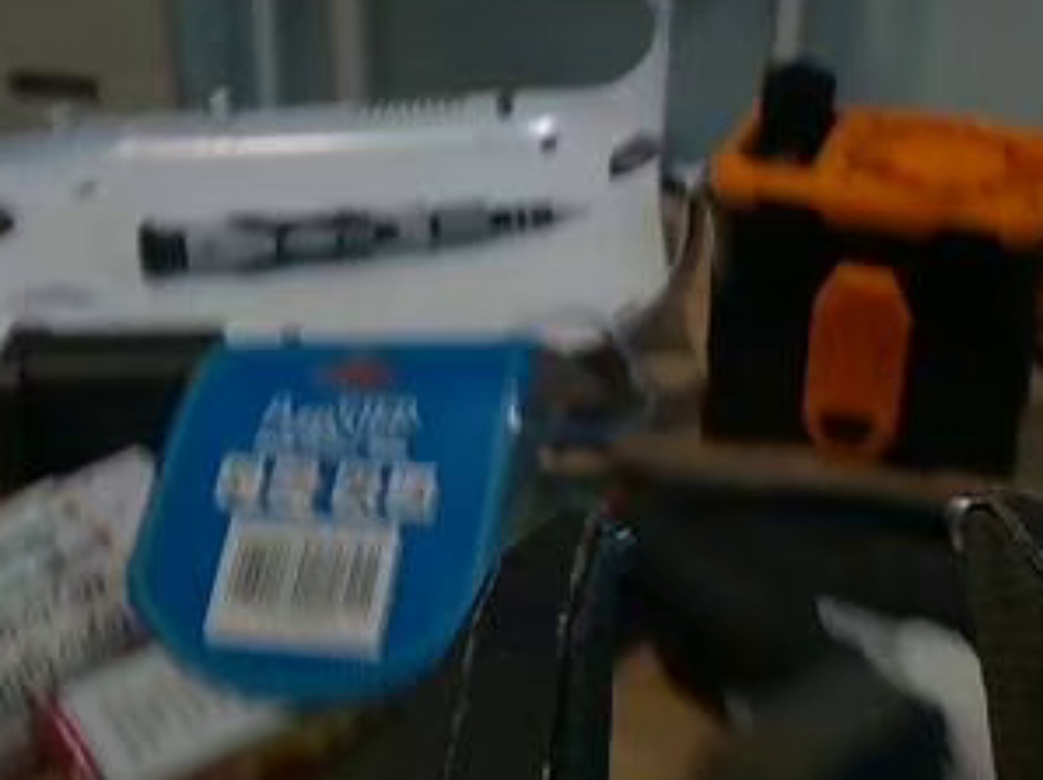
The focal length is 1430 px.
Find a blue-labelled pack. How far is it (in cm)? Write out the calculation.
Position in the image: (334, 498)
Endpoints: (301, 702), (346, 344)
Size in the image = √((346 − 301)² + (702 − 344)²) = 361 px
True size ≈ 7.3 cm
Distance = focal length × true size ÷ size in the image = 1430 × 7.3 ÷ 361 = 28.9 cm
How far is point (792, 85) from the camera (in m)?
0.354
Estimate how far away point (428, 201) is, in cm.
48.6
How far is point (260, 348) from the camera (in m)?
0.296
